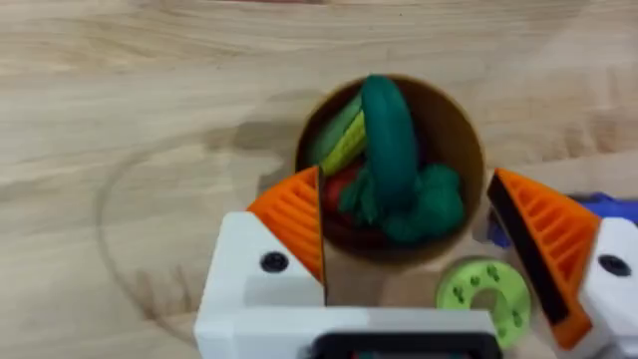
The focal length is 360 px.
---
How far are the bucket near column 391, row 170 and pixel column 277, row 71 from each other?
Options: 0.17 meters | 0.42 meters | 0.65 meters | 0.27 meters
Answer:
0.17 meters
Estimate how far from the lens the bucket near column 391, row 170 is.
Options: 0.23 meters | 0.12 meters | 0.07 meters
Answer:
0.23 meters
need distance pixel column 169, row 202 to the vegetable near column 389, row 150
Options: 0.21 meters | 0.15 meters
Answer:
0.21 meters
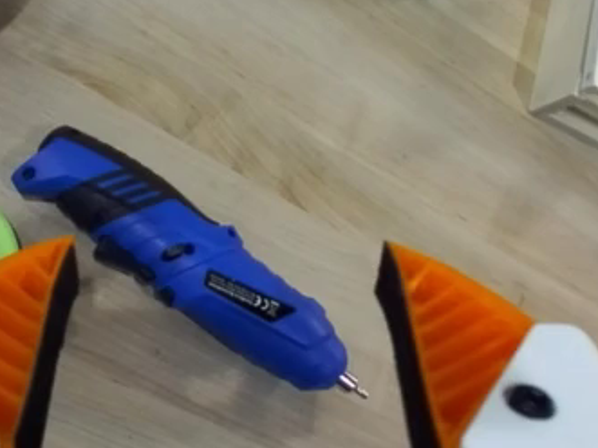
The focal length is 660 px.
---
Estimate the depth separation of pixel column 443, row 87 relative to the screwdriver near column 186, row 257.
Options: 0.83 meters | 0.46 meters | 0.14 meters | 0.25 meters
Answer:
0.14 meters
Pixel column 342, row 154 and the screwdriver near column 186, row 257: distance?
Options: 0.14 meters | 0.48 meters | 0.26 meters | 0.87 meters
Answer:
0.14 meters
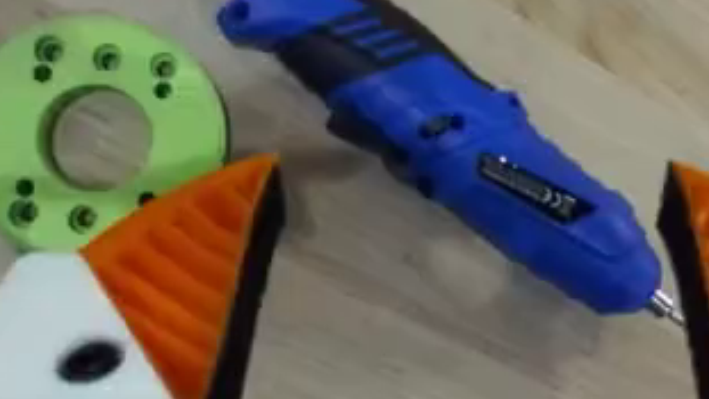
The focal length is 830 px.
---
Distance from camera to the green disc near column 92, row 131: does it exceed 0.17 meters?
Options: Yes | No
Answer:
Yes
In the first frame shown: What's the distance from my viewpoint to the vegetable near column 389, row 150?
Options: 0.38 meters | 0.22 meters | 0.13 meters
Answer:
0.22 meters
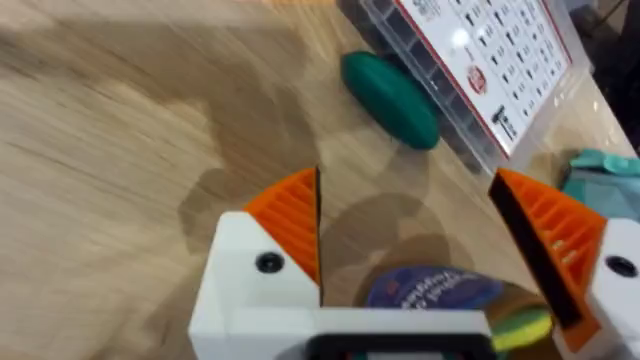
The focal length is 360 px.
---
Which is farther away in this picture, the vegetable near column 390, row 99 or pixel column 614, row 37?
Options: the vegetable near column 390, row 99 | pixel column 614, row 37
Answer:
pixel column 614, row 37
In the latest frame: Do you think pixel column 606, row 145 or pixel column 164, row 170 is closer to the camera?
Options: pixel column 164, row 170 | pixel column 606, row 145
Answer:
pixel column 164, row 170
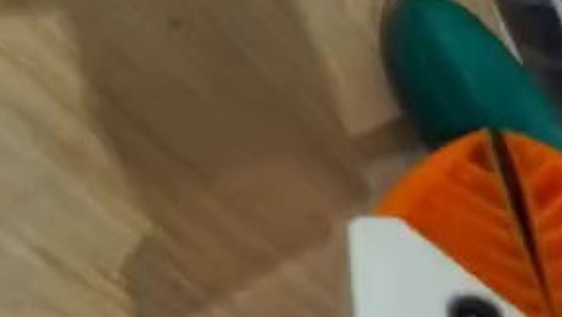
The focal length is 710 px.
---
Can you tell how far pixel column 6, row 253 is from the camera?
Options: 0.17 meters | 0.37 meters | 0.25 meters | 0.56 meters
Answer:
0.17 meters
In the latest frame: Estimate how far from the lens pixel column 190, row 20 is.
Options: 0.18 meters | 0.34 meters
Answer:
0.18 meters
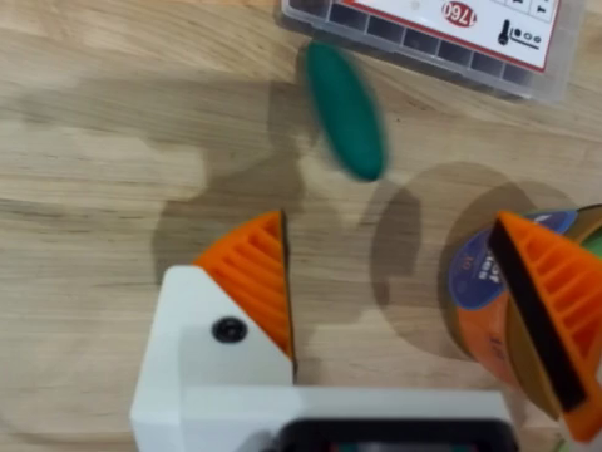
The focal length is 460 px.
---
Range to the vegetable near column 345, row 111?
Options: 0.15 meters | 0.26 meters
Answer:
0.26 meters
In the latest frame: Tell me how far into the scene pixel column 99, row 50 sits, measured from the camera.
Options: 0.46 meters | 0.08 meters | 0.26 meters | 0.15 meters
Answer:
0.26 meters
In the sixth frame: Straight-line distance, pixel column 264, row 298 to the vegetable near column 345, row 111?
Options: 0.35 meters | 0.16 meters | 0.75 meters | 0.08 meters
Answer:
0.16 meters
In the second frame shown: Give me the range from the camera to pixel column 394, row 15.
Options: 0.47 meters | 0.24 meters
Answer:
0.47 meters
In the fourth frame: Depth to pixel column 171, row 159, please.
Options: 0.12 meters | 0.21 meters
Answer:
0.21 meters
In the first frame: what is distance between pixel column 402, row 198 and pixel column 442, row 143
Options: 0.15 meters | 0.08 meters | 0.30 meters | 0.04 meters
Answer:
0.08 meters
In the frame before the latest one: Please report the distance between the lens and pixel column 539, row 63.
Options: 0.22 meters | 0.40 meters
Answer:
0.22 meters
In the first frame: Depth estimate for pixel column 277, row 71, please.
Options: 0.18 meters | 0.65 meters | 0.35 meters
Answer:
0.35 meters
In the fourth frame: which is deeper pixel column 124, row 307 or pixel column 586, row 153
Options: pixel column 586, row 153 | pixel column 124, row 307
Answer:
pixel column 586, row 153
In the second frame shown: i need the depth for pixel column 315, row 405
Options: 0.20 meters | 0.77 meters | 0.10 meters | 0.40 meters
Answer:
0.40 meters
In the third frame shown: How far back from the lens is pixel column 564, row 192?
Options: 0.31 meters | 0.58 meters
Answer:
0.31 meters
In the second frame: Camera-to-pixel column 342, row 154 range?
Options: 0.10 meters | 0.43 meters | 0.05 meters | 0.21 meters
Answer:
0.43 meters
